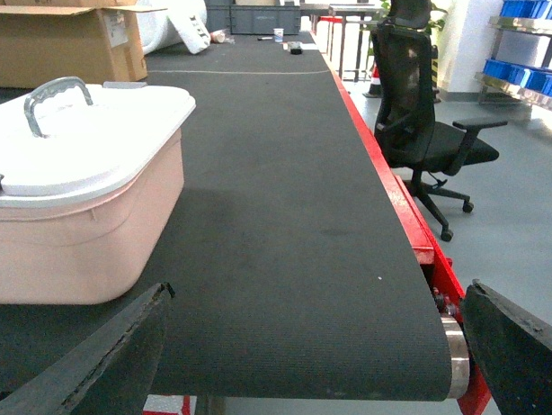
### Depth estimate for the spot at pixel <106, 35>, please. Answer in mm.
1146 mm

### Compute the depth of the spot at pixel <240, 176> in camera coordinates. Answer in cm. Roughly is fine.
66 cm

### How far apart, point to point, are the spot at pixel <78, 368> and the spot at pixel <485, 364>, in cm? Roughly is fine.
9 cm

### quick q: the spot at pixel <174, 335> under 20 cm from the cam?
no

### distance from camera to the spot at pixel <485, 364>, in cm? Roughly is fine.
9 cm

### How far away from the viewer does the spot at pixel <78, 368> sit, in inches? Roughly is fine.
3 in

